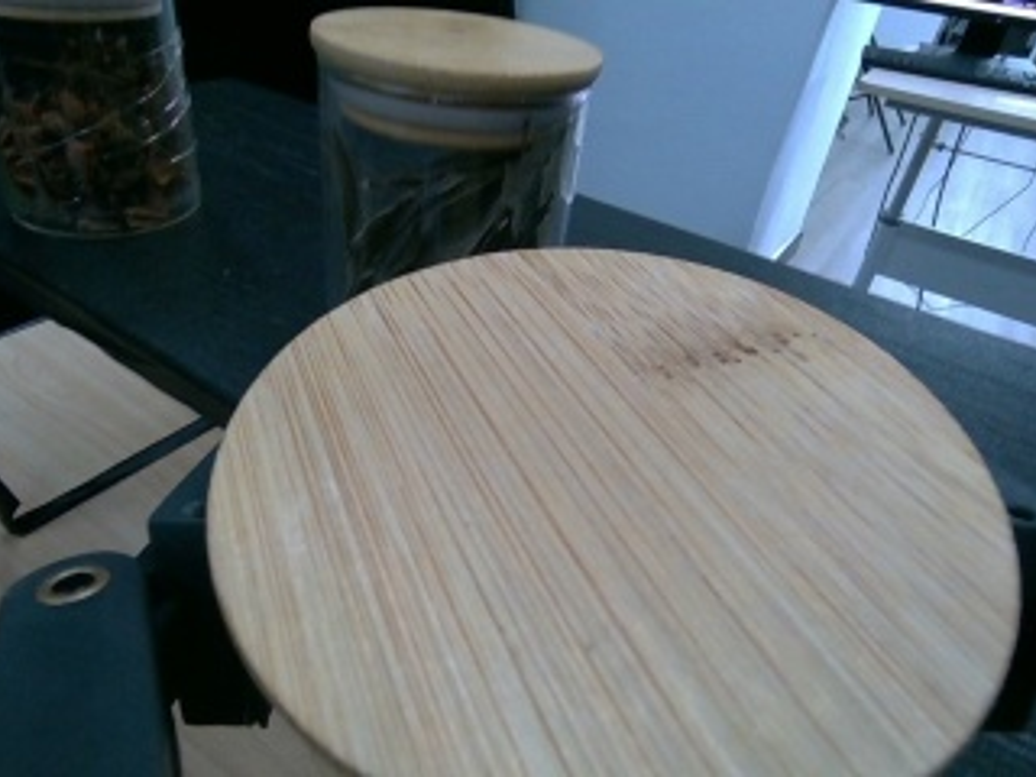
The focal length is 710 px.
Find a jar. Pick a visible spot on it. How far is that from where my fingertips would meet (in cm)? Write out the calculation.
Where the fingertips would meet: pixel (565, 428), depth: about 11.2 cm
Jar: pixel (619, 522), depth: about 6.8 cm
Ahead = object depth - fingertip depth = 6.8 - 11.2 = -4.4 cm
Right of the fingertips: about 0.2 cm
Down from the fingertips: about 0.6 cm
Total distance = sqrt(ahead^2 + right^2 + down^2) = sqrt((-4.4)^2 + 0.2^2 + 0.6^2) = 4.4 cm
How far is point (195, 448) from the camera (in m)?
0.468
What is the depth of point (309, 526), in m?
0.067
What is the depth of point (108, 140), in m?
0.230
